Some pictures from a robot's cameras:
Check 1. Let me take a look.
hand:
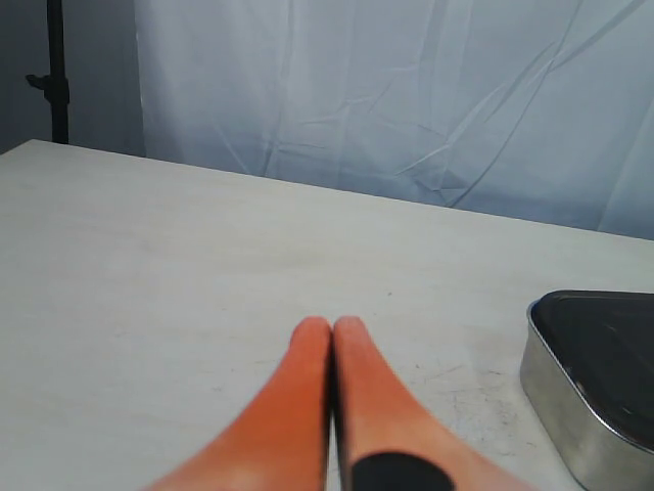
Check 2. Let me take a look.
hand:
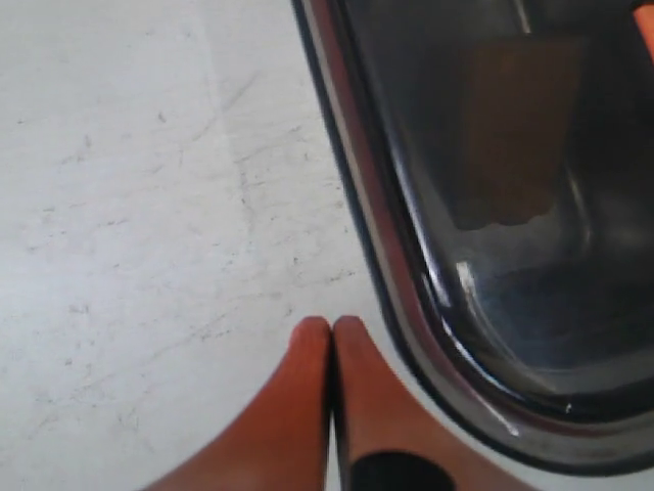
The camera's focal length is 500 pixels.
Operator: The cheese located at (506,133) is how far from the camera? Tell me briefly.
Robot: Around 18.1 centimeters.
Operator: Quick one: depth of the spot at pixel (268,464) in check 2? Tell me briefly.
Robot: 6.3 centimeters from the camera.
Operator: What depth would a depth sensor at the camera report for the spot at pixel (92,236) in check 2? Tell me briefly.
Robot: Close to 18.5 centimeters.
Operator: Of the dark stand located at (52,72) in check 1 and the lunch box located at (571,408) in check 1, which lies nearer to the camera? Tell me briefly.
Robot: Going with the lunch box.
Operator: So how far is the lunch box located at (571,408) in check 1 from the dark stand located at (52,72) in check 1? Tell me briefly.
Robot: Around 73.2 centimeters.
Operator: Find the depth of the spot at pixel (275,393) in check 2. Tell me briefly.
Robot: Its depth is about 8.3 centimeters.
